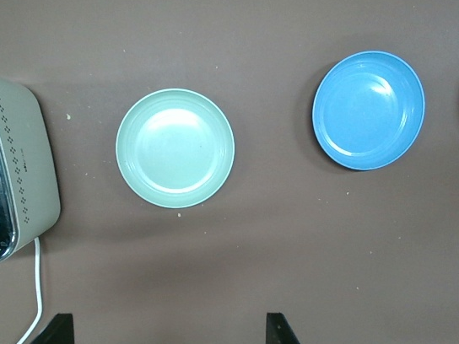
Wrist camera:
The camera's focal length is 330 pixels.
Prompt: In the picture, is the mint-green plate @ (x=175, y=142) further left or further right than the blue plate @ (x=369, y=100)?
Response: Left.

Prompt: Does the mint-green plate @ (x=175, y=142) span less than 8 cm in width? True or false?
Response: False.

Prompt: Is the blue plate @ (x=369, y=100) more than 50 cm wide? True or false?
Response: False.

